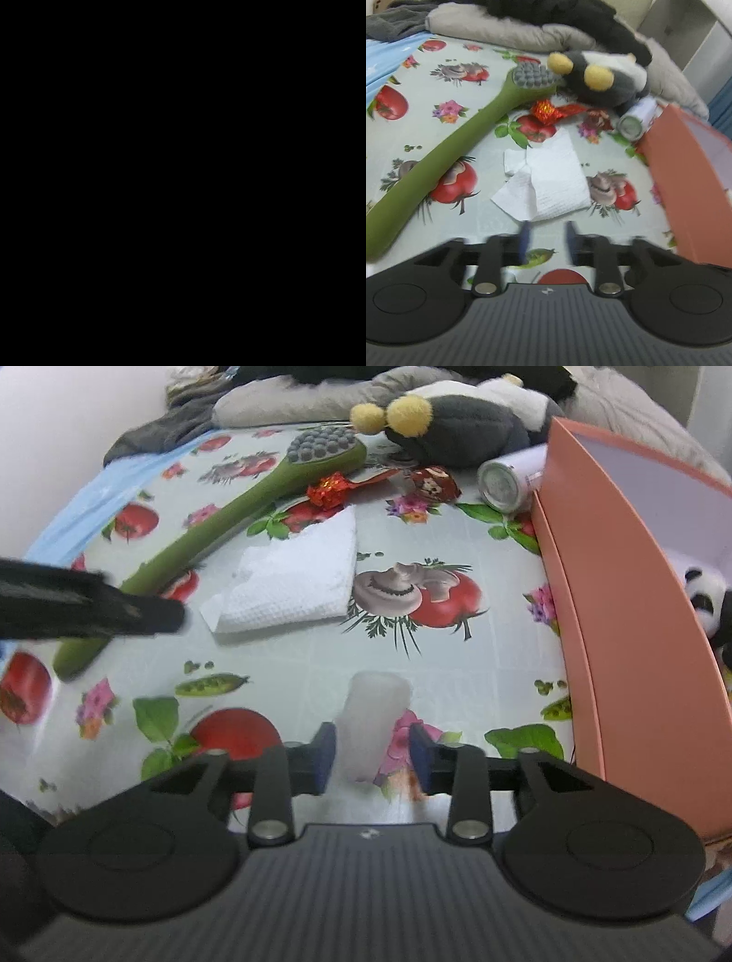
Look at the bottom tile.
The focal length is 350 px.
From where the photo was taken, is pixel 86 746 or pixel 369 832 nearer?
pixel 369 832

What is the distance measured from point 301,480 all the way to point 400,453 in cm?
16.0

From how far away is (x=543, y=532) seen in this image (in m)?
0.28

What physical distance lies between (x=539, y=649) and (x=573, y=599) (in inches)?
1.73

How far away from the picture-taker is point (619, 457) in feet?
0.73

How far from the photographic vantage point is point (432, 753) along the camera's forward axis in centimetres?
11.0

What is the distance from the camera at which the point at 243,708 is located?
0.709ft

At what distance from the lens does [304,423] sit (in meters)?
0.53

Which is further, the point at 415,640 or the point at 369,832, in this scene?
the point at 415,640

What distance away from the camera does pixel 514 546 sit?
294mm

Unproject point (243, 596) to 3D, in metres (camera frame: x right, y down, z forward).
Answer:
(-0.090, -0.049, 0.238)

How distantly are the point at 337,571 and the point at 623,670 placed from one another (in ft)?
0.69

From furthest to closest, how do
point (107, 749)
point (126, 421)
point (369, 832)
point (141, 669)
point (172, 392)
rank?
point (172, 392) > point (126, 421) > point (141, 669) > point (107, 749) > point (369, 832)

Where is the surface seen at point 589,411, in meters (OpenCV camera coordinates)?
(0.419, -0.469, 0.404)

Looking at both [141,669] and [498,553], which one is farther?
[498,553]

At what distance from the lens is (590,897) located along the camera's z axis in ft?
0.12

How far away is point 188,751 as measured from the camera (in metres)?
0.20

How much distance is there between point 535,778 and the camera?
0.08 meters

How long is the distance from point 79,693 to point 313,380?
2.319ft

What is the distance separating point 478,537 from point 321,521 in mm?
159

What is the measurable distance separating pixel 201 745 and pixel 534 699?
0.22m

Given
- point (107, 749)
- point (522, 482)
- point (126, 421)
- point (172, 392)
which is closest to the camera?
point (107, 749)

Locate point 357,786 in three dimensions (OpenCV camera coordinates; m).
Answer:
(-0.004, 0.068, 0.182)
